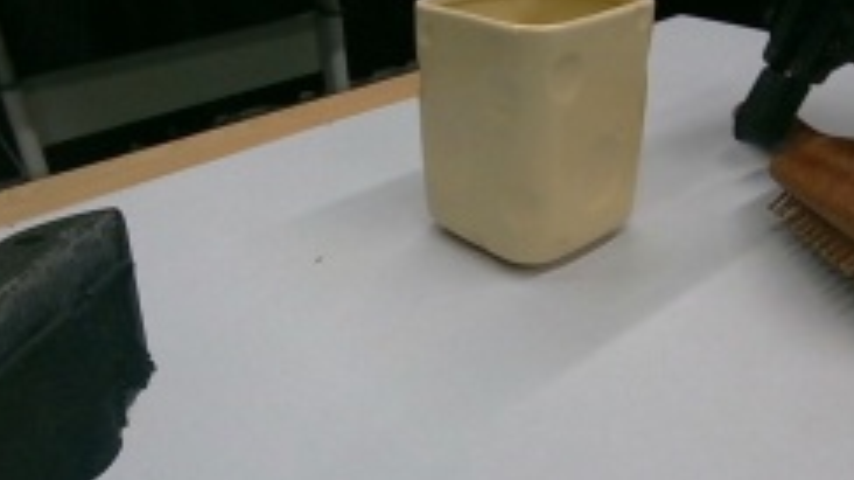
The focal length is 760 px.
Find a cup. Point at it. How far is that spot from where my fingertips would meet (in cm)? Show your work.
Where the fingertips would meet: pixel (530, 280), depth ~ 11.2 cm
Cup: pixel (530, 43), depth ~ 28.6 cm
Forward = object depth - fingertip depth = 28.6 - 11.2 = 17.4 cm
Right of the fingertips ~ 1.6 cm
Down from the fingertips ~ -8.6 cm
Total distance = sqrt(forward**2 + right**2 + down**2) = sqrt(17.4**2 + 1.6**2 + (-8.6)**2) = 19.5 cm
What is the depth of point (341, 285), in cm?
34.3
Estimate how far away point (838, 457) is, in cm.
24.7
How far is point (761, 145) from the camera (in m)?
0.420
